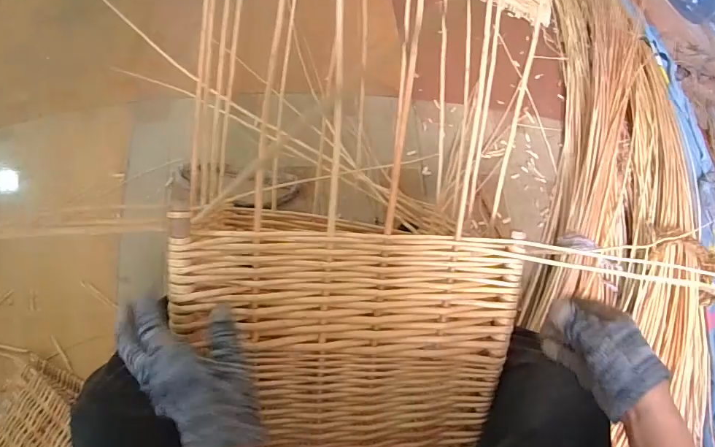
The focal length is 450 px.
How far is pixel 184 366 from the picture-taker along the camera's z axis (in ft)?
0.918

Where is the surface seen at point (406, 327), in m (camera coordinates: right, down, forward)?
(0.044, 0.093, 0.396)

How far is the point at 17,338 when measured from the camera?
2.027 ft

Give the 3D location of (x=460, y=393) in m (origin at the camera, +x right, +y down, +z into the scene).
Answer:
(0.104, 0.165, 0.414)

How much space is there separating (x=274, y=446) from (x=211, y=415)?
0.461 ft

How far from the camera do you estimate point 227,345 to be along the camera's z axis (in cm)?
31.3

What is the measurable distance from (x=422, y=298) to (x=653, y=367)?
0.682 feet

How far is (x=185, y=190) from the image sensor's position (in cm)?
79.9

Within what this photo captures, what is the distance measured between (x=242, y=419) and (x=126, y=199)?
2.073 feet

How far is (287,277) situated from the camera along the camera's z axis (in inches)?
14.55

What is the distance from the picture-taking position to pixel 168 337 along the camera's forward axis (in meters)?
0.293

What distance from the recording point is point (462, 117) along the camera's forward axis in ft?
3.108

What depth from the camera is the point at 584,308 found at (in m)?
0.329

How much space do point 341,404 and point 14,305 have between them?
2.204 ft

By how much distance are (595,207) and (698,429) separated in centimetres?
54.7

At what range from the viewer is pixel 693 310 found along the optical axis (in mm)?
741

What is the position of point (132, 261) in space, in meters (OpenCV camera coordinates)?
(-0.400, 0.052, 0.728)
